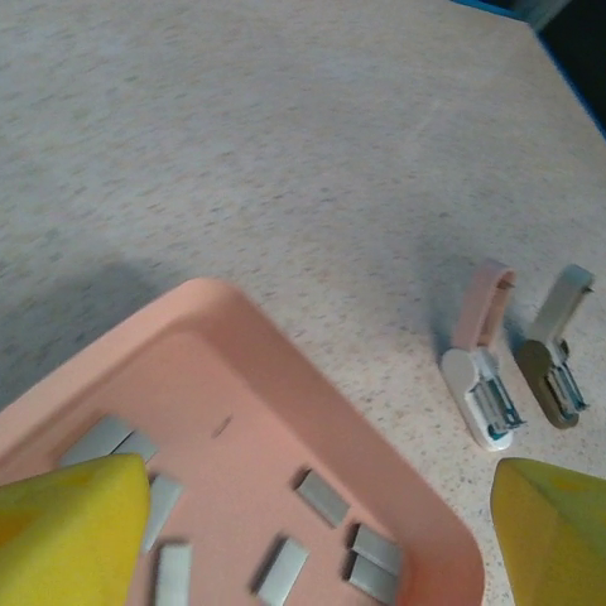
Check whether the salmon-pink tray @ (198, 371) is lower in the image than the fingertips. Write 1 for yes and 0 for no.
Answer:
0.
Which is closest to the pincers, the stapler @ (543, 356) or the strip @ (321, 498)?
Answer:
The strip.
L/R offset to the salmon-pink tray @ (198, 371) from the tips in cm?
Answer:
Left 5.6 centimeters.
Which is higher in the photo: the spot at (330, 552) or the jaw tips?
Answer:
The jaw tips.
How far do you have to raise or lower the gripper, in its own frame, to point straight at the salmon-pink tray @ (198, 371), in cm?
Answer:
Down 6.1 centimeters.
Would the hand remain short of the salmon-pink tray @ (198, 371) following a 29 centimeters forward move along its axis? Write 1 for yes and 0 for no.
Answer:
0
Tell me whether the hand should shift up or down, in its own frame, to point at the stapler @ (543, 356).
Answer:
Down.
